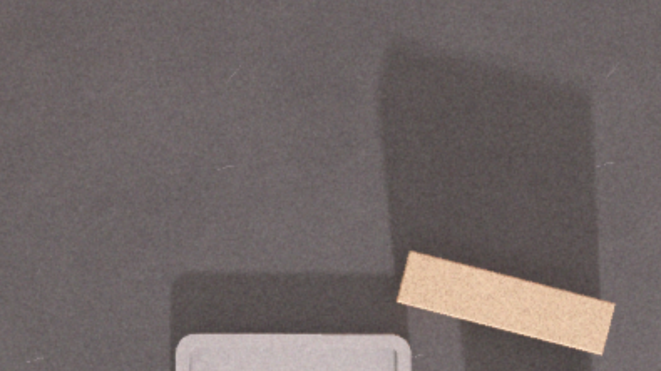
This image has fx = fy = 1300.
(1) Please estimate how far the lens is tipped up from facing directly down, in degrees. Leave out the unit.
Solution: 5
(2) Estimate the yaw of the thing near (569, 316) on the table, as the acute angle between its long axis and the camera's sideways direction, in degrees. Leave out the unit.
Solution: 15
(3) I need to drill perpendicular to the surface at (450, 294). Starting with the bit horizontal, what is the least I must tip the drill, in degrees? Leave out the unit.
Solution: 90
